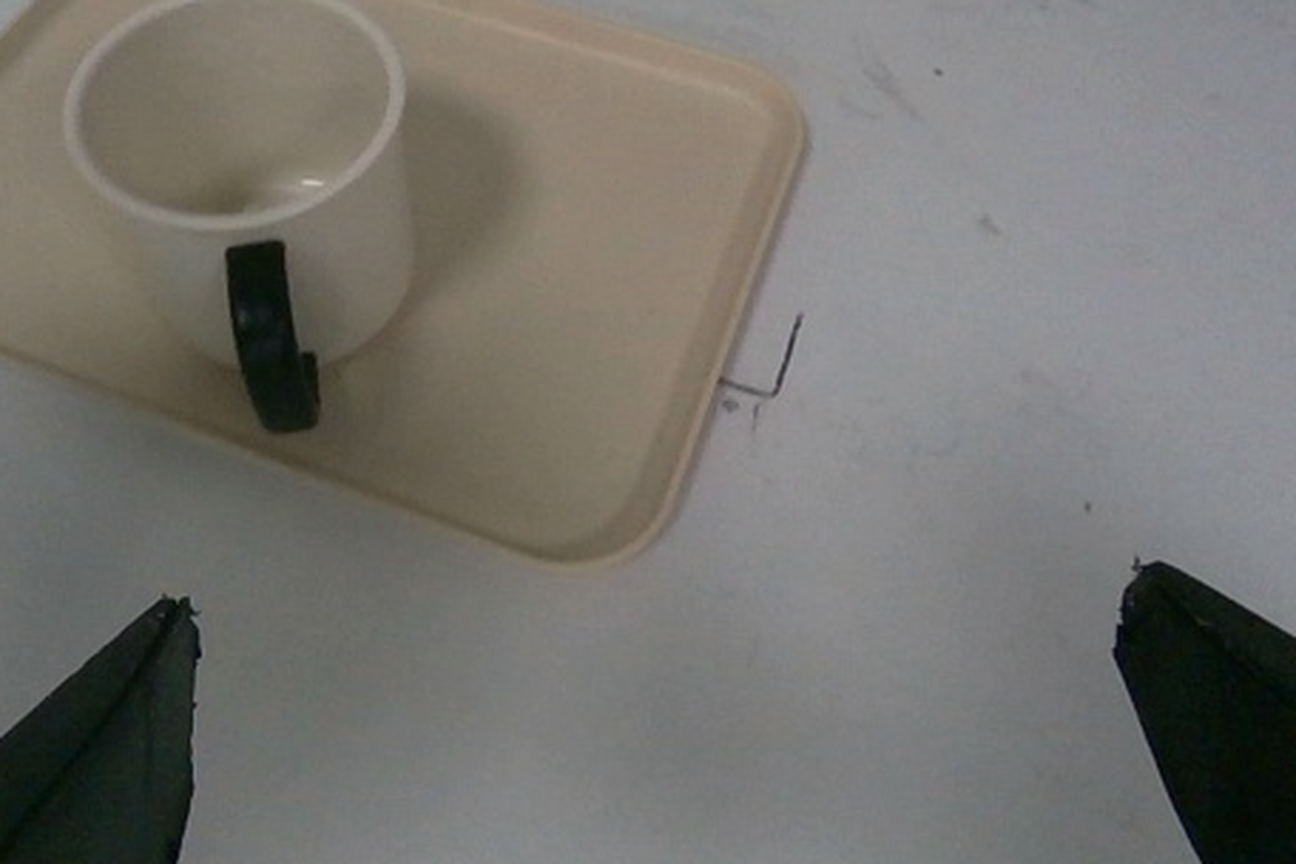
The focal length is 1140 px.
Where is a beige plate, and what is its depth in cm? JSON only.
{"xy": [598, 169], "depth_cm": 41.9}
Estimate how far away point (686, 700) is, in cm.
31.7
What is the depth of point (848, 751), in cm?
31.1
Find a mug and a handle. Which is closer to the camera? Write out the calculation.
Mug: pixel (231, 117), depth ≈ 37.8 cm
Handle: pixel (277, 373), depth ≈ 29.8 cm
Compare the depths: 29.8 < 37.8
Answer: handle
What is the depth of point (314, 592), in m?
0.331
